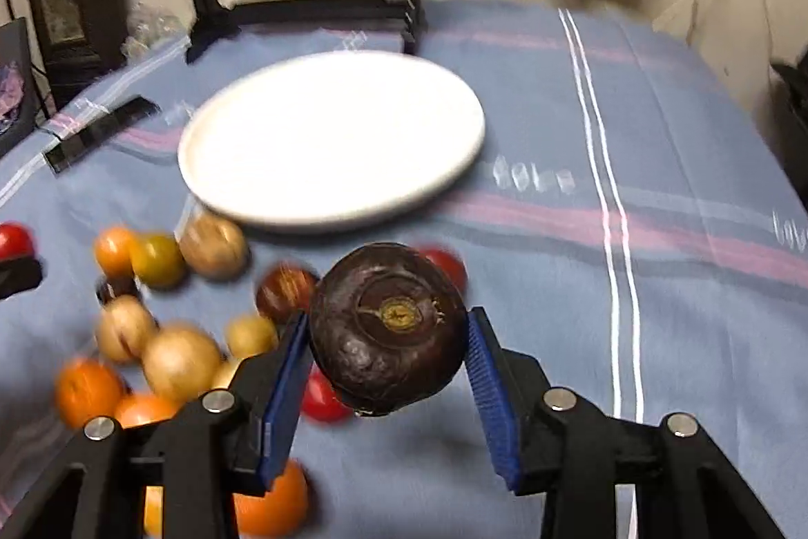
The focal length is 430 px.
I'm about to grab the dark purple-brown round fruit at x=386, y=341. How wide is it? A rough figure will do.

4cm

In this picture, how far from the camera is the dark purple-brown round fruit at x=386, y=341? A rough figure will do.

10cm

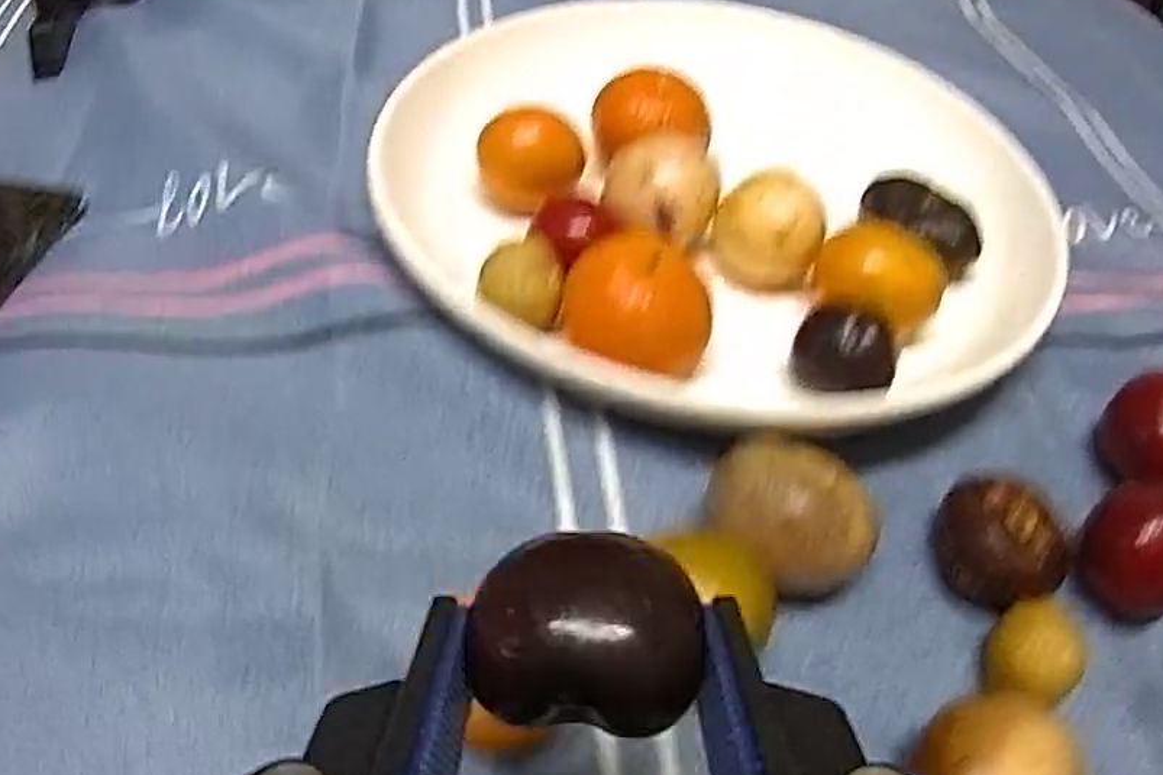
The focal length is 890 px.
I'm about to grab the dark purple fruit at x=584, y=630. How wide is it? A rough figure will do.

3cm

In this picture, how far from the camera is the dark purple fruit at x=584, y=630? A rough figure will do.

11cm

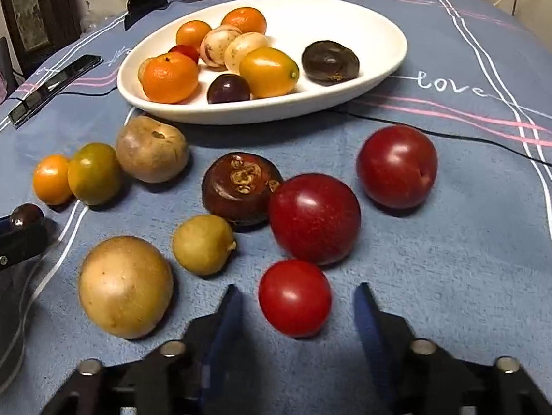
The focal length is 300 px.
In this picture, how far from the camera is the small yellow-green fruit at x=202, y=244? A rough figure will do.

12cm

